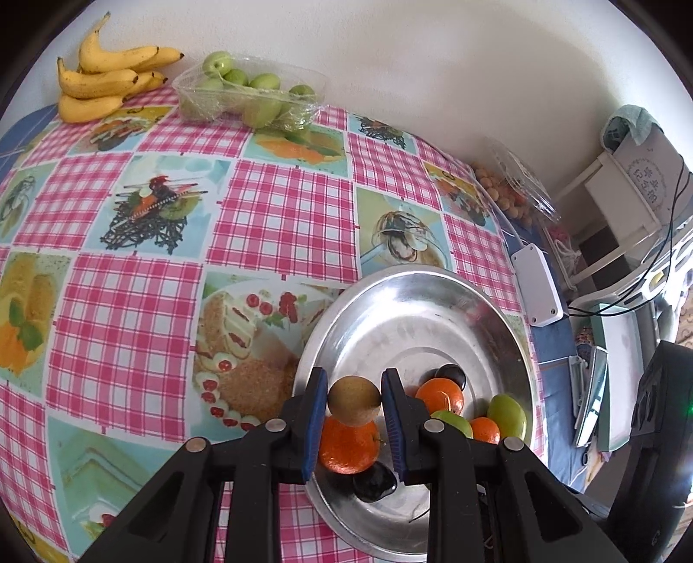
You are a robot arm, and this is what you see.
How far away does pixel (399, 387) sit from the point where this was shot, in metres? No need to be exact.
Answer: Roughly 0.10 metres from the viewpoint.
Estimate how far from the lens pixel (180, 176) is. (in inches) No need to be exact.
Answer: Its depth is about 7 inches.
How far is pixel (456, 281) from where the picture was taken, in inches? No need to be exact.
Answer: The depth is 9 inches.
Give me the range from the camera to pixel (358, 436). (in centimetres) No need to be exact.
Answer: Estimated at 14 centimetres.
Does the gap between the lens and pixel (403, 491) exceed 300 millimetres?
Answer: no
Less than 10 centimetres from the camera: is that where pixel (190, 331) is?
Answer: no
